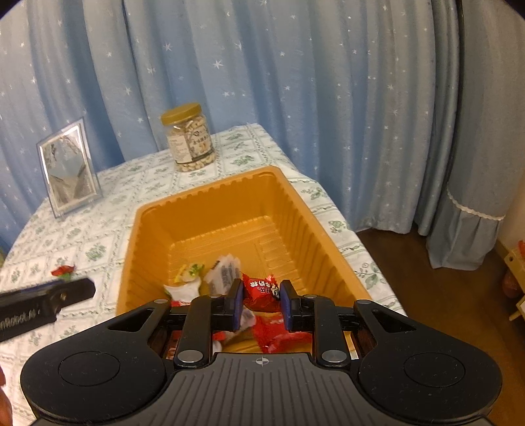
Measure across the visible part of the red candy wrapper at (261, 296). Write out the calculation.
Real size: about 1.9 cm
Edge pixels: (261, 278), (261, 311)
Size in the image = 311 - 278 = 33 px
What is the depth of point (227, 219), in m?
0.35
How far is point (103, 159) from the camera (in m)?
0.71
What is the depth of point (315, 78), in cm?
73.1
